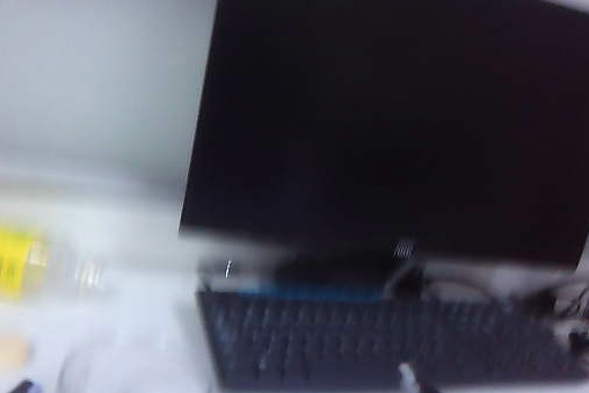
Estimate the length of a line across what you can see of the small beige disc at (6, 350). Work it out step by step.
Physical span ≈ 3.0 cm
Edges: (6, 334), (6, 370)
Apparent span = 370 - 334 = 36 px
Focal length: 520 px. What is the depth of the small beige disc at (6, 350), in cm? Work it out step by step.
Depth = focal length × physical span / apparent span = 520 × 3.0 / 36 = 43.3 cm
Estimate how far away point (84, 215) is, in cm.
61.5
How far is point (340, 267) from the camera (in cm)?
67.6
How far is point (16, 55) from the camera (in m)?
0.552
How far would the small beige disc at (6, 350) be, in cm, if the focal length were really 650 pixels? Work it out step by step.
Depth = focal length × physical span / apparent span = 650 × 3.0 / 36 = 54.2 cm
